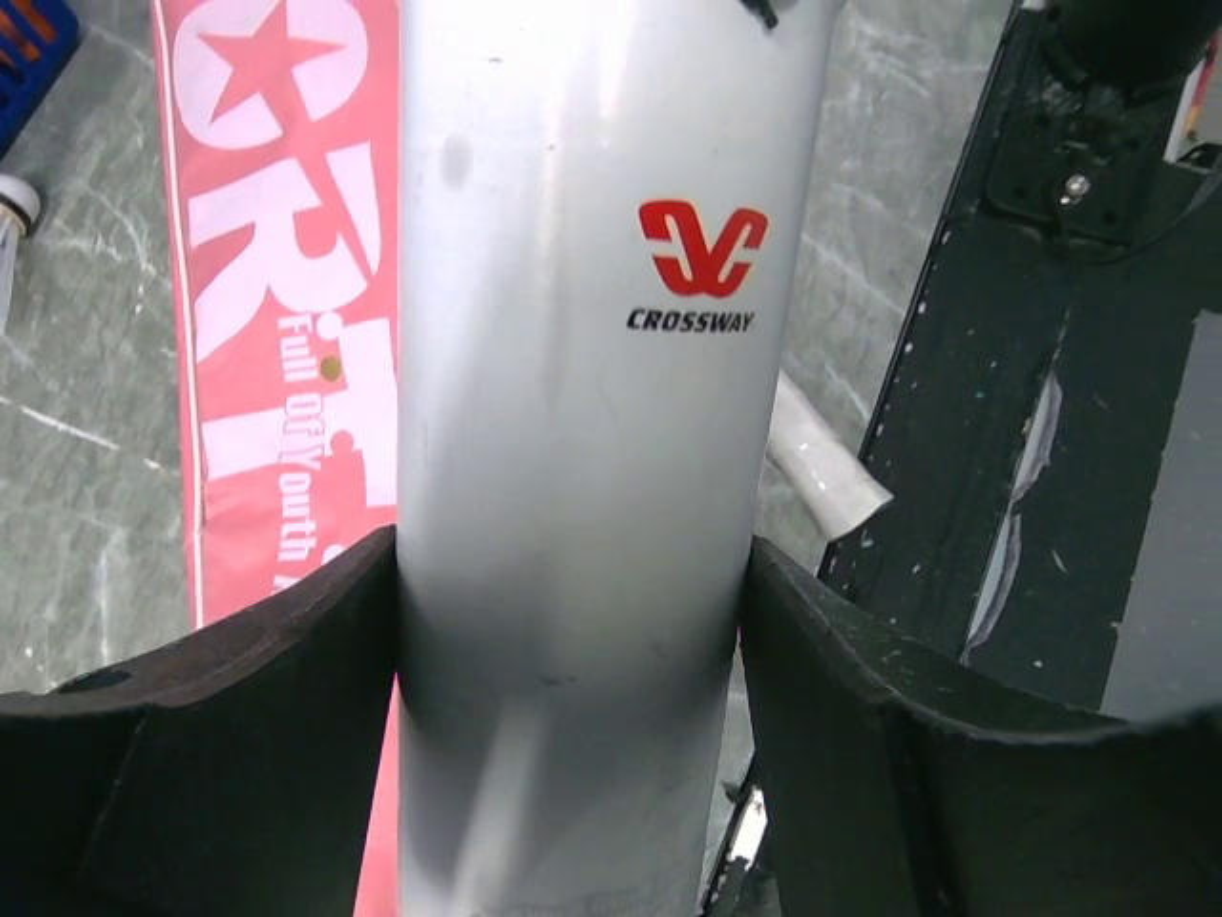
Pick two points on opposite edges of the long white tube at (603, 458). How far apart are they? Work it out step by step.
Real size ≈ 5.5 cm
Opposite edges: (401, 457), (760, 459)
Size in pixels = √((760 − 401)² + (459 − 457)²) = 359 px
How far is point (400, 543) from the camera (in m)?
0.123
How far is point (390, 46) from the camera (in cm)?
36.4
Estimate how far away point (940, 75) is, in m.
0.369
